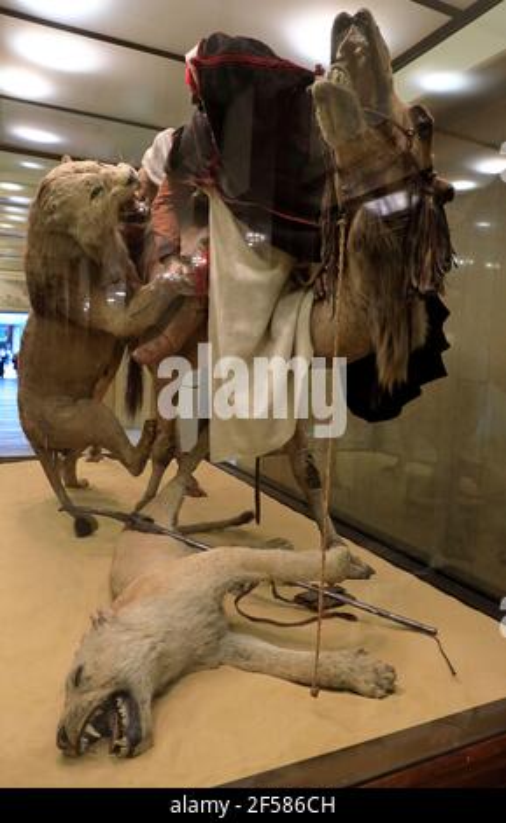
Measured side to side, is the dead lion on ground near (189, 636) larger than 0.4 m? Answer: Yes
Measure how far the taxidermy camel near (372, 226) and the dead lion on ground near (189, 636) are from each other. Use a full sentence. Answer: The 3D distance between the taxidermy camel near (372, 226) and the dead lion on ground near (189, 636) comes to 1.54 m.
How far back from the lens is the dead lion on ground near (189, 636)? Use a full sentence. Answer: The dead lion on ground near (189, 636) sits 2.72 m from the camera.
